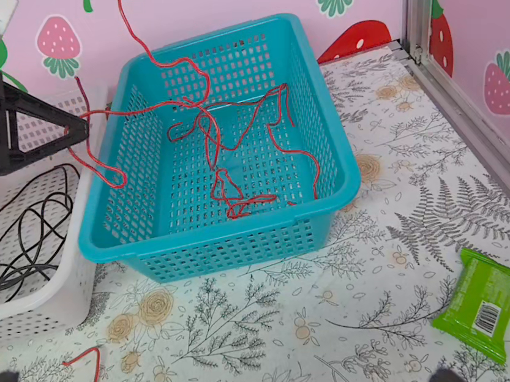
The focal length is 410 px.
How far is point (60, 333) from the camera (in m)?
0.452
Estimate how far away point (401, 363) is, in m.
0.341
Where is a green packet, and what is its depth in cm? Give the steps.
Location: (491, 284)
Edge pixels: (467, 344), (500, 264)
Size in the image = √((500 - 467)² + (344 - 264)²) = 87 px
True size ≈ 7.4 cm
Distance from the camera = focal length · true size / size in the image = 410 · 7.4 / 87 = 34.9 cm
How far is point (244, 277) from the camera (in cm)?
43.6
